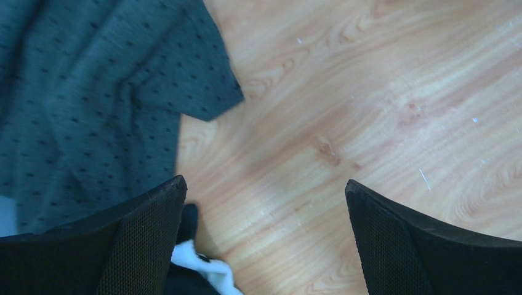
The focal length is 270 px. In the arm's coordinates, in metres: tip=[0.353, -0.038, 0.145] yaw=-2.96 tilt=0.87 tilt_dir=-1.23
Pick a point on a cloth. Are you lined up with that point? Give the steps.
Cloth: at (114, 64)
Spot straight below the gripper: (289, 165)
Gap right in the image: about -0.150 m
Gap up in the image: about 0.090 m
Image right, in the arm's axes = (cos(yaw), sin(yaw)) = (cos(-2.96), sin(-2.96)) = (-0.984, -0.181)
Image up, in the arm's axes = (-sin(yaw), cos(yaw)) = (0.181, -0.984)
Move = gap right * image right + gap up * image up = -0.150 * (-0.984, -0.181) + 0.090 * (0.181, -0.984) = (0.164, -0.061) m
New position = tip + move = (0.353, -0.038) + (0.164, -0.061) = (0.517, -0.099) m
Distance to move = sqrt(0.164^2 + (-0.061)^2) = 0.175 m
Lined up (within 0.02 m)? 0.175 >= 0.02, so no
